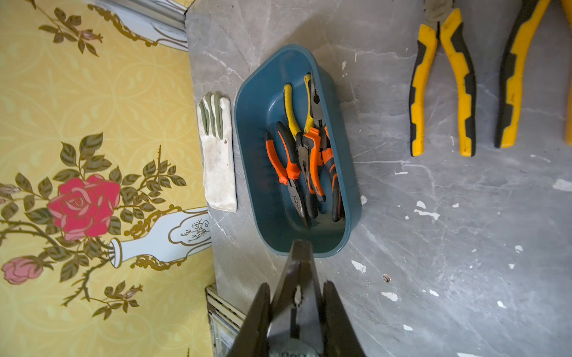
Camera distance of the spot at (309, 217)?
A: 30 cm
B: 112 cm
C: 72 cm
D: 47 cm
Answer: A
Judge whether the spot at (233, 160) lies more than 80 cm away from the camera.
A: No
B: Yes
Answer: A
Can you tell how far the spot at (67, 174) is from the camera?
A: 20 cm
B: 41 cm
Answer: B
